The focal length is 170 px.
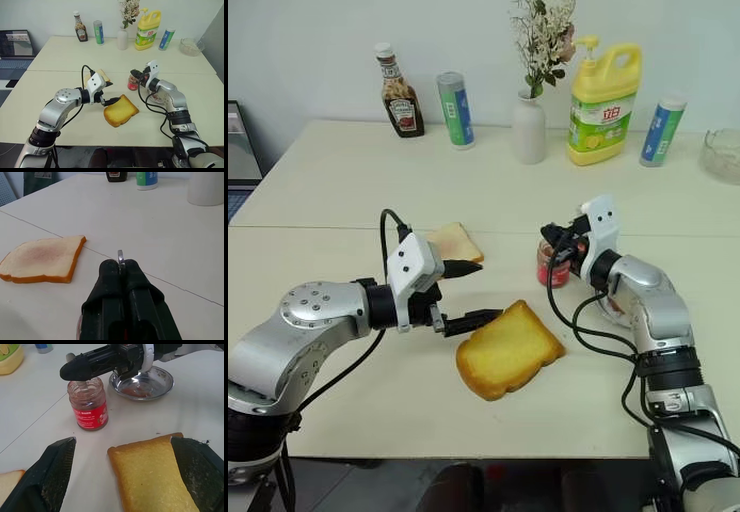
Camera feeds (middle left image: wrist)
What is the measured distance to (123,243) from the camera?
0.987ft

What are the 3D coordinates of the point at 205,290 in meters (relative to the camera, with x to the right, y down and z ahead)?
(0.110, 0.041, 0.205)

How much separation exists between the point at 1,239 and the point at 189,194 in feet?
1.451

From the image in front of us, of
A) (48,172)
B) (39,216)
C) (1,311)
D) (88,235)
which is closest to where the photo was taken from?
(1,311)

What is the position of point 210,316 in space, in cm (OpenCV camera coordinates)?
(10.2, 6.3, 18.1)

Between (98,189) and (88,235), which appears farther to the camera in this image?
(98,189)

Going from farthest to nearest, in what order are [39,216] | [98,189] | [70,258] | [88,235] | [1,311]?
[98,189]
[39,216]
[88,235]
[70,258]
[1,311]

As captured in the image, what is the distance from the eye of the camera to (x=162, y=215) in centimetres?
36.0

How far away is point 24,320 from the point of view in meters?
0.200

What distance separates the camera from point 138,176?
18.24 inches

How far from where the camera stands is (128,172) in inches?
23.72

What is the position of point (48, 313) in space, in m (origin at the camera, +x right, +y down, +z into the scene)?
(-0.079, 0.072, 0.205)

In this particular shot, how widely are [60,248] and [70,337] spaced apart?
162mm

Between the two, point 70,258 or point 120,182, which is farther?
point 120,182

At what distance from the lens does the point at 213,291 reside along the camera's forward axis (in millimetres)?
204

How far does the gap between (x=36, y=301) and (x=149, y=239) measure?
0.675ft

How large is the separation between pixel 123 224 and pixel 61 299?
0.202 meters

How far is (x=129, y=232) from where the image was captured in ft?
1.060

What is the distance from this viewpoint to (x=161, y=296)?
0.229 ft

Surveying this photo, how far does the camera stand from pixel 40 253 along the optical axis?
291 mm

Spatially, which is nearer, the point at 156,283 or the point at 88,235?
the point at 156,283

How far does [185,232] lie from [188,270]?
9.7 centimetres

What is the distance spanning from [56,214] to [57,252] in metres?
0.197
